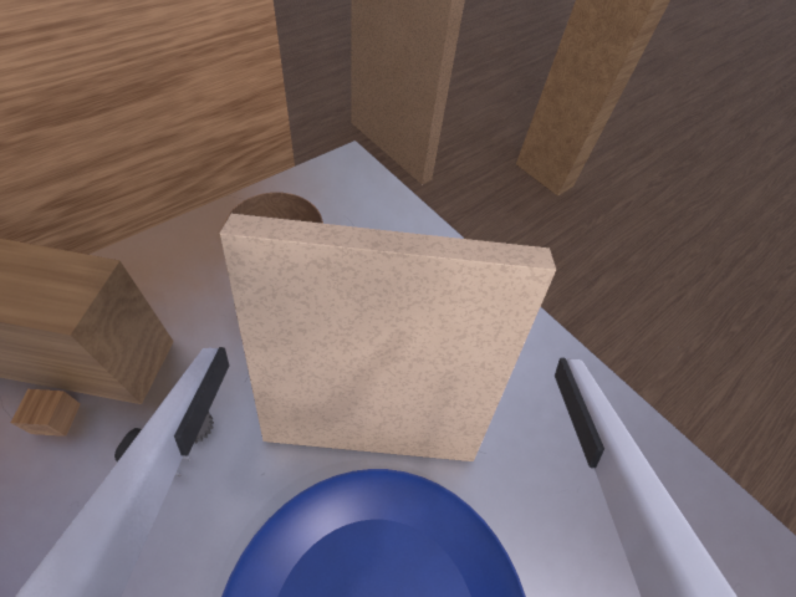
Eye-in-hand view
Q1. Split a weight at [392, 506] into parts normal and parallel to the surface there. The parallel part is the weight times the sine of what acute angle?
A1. 29°

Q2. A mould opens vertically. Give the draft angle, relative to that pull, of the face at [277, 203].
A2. 1°

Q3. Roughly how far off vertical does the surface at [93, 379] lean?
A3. 0°

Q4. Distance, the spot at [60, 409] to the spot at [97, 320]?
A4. 10.5 cm

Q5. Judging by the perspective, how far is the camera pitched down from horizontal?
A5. 55°

